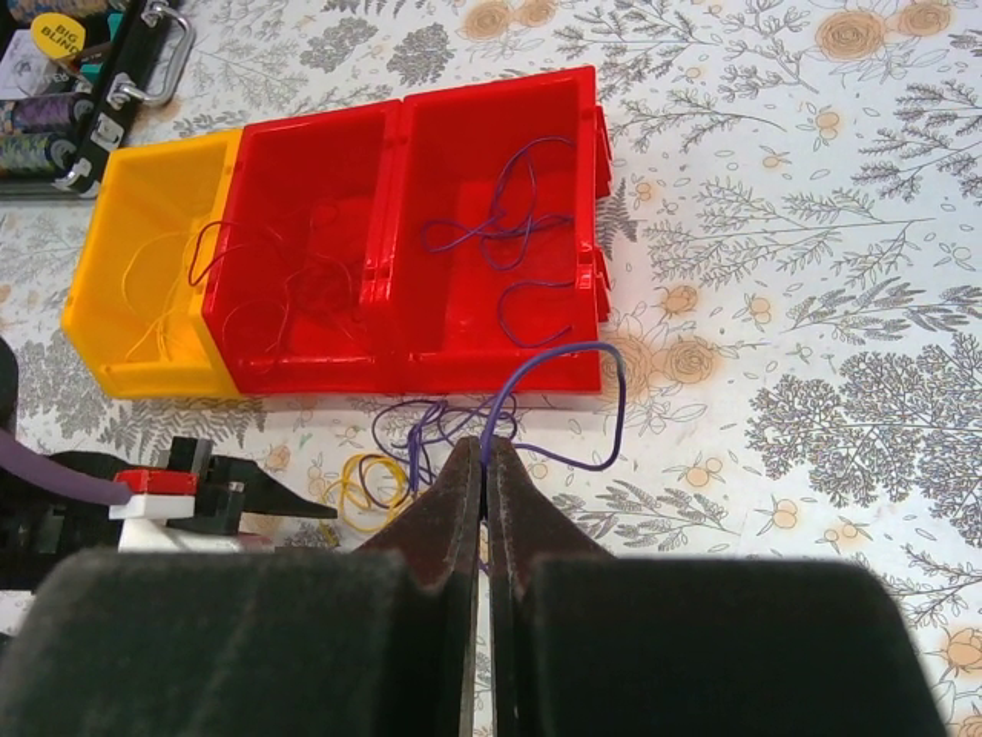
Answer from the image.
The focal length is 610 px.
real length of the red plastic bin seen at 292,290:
180 millimetres.
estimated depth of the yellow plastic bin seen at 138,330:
452 millimetres.
